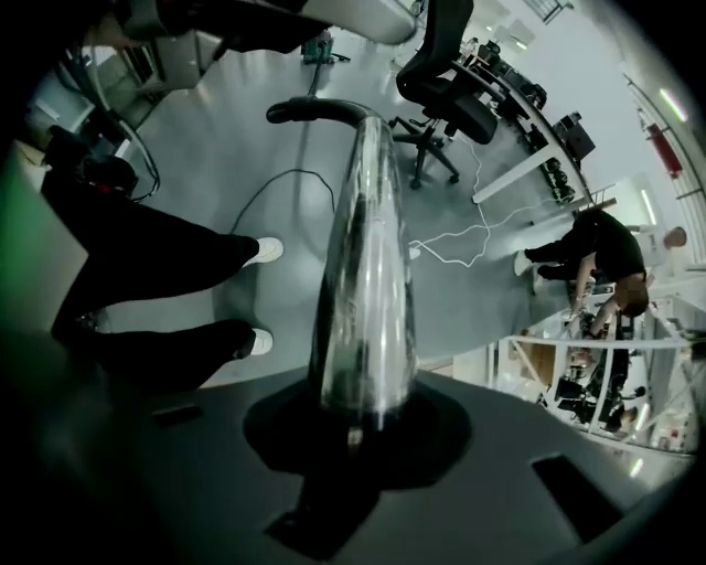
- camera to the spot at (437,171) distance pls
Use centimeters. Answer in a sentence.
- The spot at (437,171) appears at a camera distance of 106.1 centimeters.
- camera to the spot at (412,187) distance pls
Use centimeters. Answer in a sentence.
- The spot at (412,187) appears at a camera distance of 95.2 centimeters.
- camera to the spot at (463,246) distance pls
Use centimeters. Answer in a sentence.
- The spot at (463,246) appears at a camera distance of 98.3 centimeters.
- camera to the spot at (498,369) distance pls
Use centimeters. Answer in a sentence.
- The spot at (498,369) appears at a camera distance of 107.0 centimeters.
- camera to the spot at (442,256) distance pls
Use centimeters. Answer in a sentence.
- The spot at (442,256) appears at a camera distance of 92.4 centimeters.
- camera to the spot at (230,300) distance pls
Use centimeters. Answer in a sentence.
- The spot at (230,300) appears at a camera distance of 64.6 centimeters.
